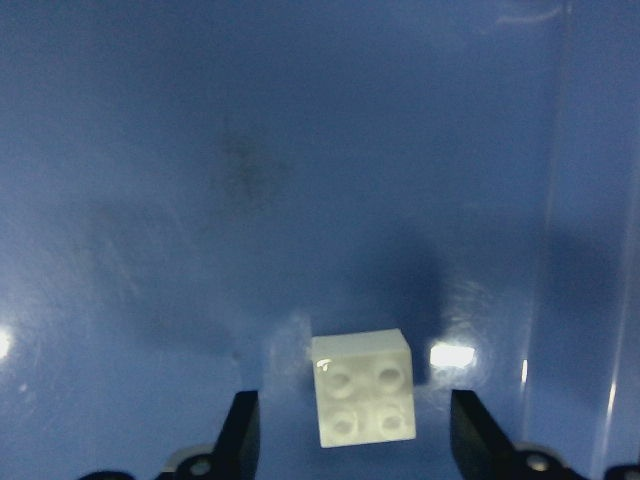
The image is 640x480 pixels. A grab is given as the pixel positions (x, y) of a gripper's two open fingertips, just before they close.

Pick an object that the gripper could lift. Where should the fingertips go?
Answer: [[284, 385], [435, 371]]

